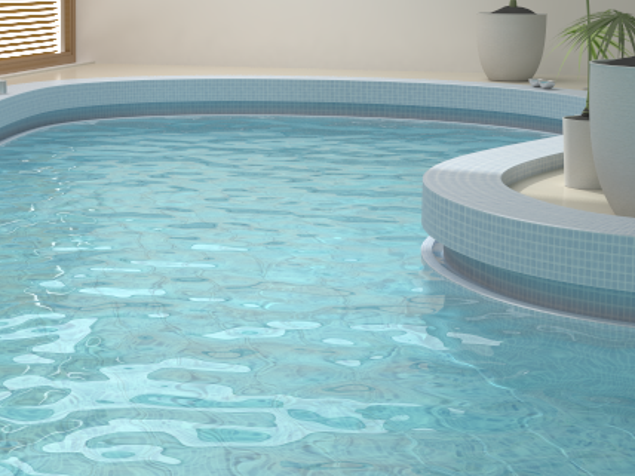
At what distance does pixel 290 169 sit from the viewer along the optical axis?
852cm

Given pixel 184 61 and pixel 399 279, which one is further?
pixel 184 61

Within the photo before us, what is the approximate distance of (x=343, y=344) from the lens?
14.9 feet

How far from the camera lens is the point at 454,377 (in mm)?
4215

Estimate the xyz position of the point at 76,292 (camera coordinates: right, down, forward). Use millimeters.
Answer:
(-947, 217, 5151)

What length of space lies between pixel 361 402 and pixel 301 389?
0.20 meters

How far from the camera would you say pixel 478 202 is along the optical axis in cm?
540

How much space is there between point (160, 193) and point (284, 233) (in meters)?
1.33

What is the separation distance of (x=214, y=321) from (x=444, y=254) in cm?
154

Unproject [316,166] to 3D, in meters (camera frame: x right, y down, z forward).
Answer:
(-0.01, -0.47, 8.67)

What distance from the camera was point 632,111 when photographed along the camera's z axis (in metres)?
5.19

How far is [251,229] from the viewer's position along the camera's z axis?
257 inches

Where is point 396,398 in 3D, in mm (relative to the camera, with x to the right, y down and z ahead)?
(231, 471, 3997)

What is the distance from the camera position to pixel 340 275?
5575mm

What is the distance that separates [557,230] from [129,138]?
18.3 feet

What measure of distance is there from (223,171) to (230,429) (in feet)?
15.8

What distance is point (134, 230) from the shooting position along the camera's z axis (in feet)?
21.0

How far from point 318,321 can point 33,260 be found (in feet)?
5.03

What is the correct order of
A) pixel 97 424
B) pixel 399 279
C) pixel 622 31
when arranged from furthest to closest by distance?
pixel 622 31 → pixel 399 279 → pixel 97 424

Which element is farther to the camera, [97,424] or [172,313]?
[172,313]

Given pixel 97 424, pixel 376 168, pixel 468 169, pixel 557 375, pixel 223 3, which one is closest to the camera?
pixel 97 424

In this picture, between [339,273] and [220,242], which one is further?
[220,242]

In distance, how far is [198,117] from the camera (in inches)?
452
